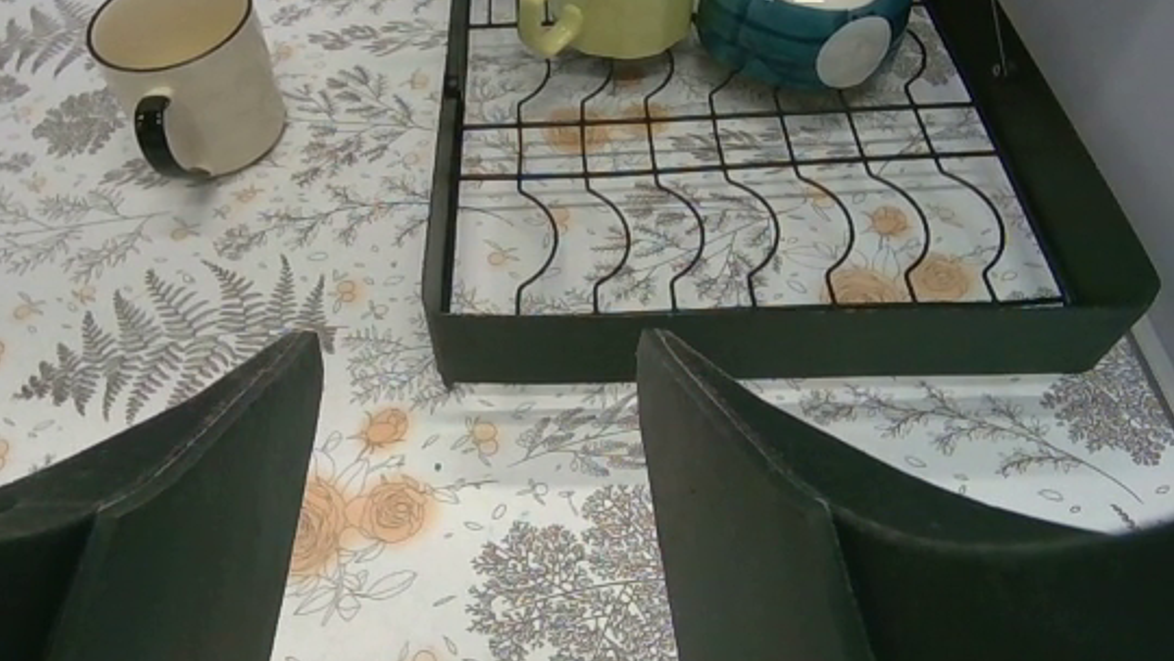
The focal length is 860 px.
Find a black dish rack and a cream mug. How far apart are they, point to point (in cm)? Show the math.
Black dish rack: pixel (581, 151), depth ≈ 47.5 cm
Cream mug: pixel (175, 42), depth ≈ 48.3 cm
Offset across the image ≈ 23.8 cm
Depth offset = 48.3 - 47.5 = 0.8 cm
Straight-line distance = √(offset across the image² + depth offset²) = √(23.8² + 0.8²) = 23.8 cm
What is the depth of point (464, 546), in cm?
35.0
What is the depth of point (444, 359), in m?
0.363
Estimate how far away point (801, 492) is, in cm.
7.8
